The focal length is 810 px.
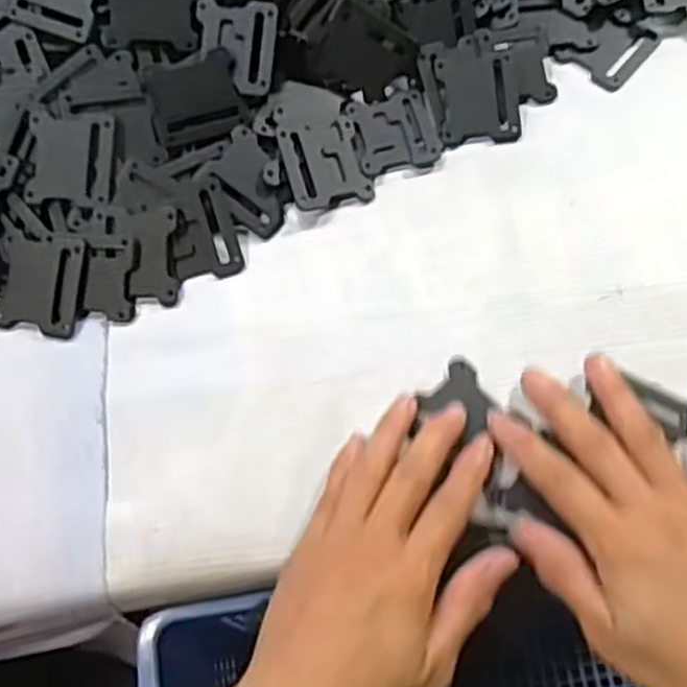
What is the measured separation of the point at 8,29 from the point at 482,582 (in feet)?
1.23

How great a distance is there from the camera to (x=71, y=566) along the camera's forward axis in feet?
1.22

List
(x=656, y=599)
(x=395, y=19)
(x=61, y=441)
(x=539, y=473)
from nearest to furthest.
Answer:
(x=656, y=599) → (x=539, y=473) → (x=61, y=441) → (x=395, y=19)

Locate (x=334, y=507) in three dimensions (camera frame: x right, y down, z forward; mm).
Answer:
(-3, 70, 351)

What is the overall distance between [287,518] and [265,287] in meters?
0.12

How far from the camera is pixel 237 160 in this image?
42.9 centimetres

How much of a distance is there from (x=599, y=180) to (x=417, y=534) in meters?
0.22

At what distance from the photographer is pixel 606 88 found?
451 mm

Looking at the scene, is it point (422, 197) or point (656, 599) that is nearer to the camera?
point (656, 599)

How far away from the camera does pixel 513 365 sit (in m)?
0.39

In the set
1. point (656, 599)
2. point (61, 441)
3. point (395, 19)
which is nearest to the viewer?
point (656, 599)

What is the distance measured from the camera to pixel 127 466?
0.39 m

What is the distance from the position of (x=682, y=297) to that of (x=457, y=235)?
0.12m

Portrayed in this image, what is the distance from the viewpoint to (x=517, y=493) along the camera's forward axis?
1.194 ft

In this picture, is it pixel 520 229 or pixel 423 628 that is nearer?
pixel 423 628

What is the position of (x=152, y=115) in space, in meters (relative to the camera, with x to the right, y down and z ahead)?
(-0.100, -0.121, 0.428)

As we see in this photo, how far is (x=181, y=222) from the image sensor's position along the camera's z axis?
0.42 m

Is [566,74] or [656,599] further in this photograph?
[566,74]

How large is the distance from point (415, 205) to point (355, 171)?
37 mm

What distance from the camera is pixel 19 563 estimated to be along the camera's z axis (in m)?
0.37

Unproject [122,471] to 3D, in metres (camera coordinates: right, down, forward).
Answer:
(-0.103, 0.059, 0.384)

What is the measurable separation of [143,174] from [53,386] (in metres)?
0.12

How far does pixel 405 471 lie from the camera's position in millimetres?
352
